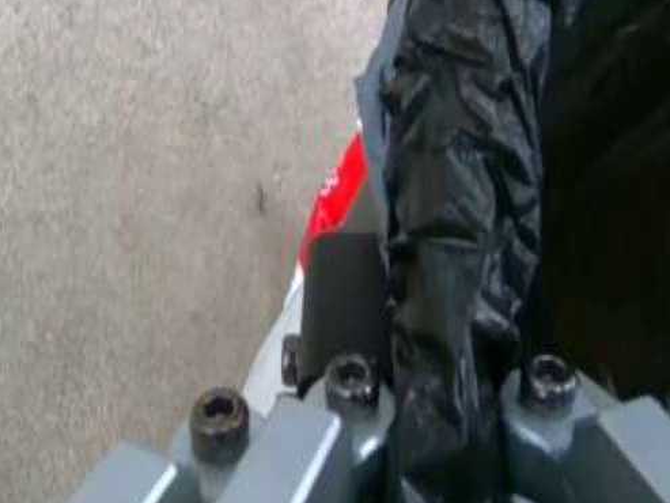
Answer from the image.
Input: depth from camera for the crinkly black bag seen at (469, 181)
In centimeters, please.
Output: It's 10 cm away.
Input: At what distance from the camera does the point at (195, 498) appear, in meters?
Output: That's 0.09 m.
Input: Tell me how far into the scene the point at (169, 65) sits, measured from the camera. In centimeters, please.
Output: Estimated at 44 cm.
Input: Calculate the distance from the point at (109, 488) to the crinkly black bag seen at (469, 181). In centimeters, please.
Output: My estimate is 6 cm.
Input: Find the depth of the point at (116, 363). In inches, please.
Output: I'd estimate 15 in.
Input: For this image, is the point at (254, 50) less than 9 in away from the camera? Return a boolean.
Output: false
